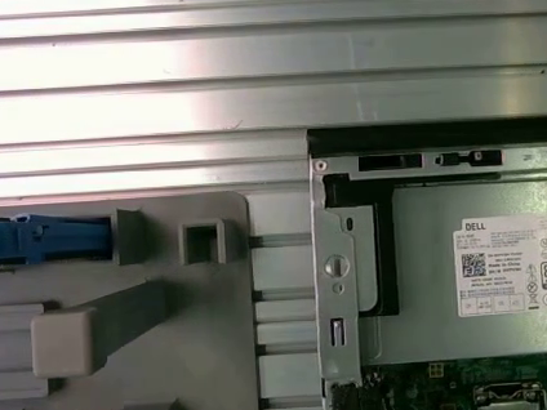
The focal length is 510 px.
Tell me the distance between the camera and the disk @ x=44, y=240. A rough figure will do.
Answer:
27 centimeters
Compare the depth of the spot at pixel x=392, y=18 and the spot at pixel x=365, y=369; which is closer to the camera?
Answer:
the spot at pixel x=365, y=369
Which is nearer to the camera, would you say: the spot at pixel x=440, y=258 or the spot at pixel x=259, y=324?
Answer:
the spot at pixel x=440, y=258
